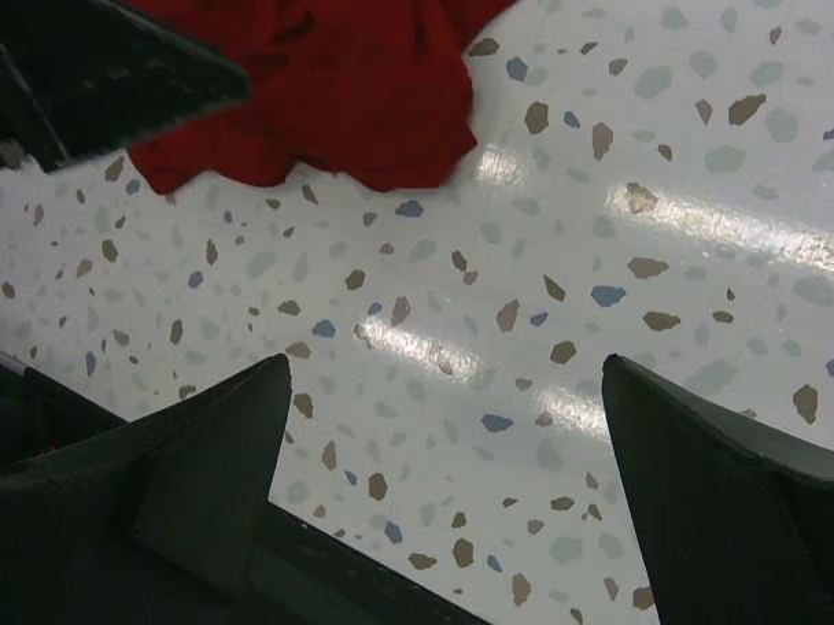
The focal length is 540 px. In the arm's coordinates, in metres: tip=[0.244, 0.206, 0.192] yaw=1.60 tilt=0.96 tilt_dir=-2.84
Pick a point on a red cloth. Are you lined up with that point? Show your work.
Red cloth: at (349, 50)
Going straight down, the gripper lands at: (559, 342)
Error right in the picture ≈ -0.098 m
Error up in the picture ≈ 0.160 m
Picture right, in the arm's axes = (cos(yaw), sin(yaw)) = (cos(1.60), sin(1.60)) = (-0.029, 1.000)
Picture up, in the arm's axes = (-sin(yaw), cos(yaw)) = (-1.000, -0.029)
Move = error right × picture right + error up × picture up = -0.098 × (-0.029, 1.000) + 0.160 × (-1.000, -0.029) = (-0.157, -0.103) m
New position = tip + move = (0.244, 0.206) + (-0.157, -0.103) = (0.087, 0.103) m
Distance to move = √((-0.157)² + (-0.103)²) = 0.188 m
Lined up (within 0.02 m)? 0.188 ≥ 0.02, so no
